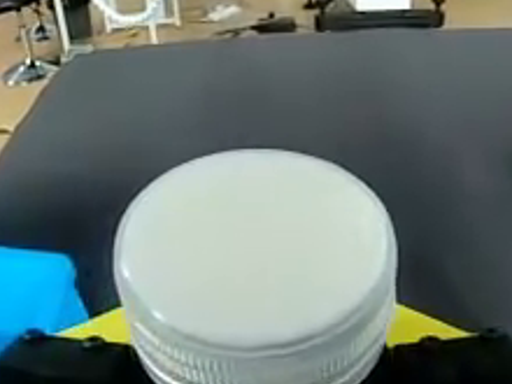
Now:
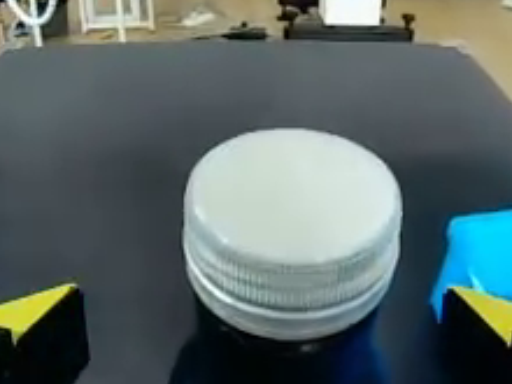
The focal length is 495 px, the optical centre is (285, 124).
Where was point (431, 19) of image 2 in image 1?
[457, 0]
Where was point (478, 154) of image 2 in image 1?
out of view
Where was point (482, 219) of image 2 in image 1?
out of view
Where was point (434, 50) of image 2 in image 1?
out of view
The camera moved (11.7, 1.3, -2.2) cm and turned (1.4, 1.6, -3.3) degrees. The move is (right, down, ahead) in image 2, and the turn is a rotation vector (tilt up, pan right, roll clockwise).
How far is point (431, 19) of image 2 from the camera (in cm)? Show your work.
Match in image 1: (457, 0)
Lens distortion: too large to triangulate
Estimated depth ≈ 311.7 cm
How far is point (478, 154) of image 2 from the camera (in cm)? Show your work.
Match in image 1: out of view, so can't triangulate
Estimated depth ≈ 44.5 cm
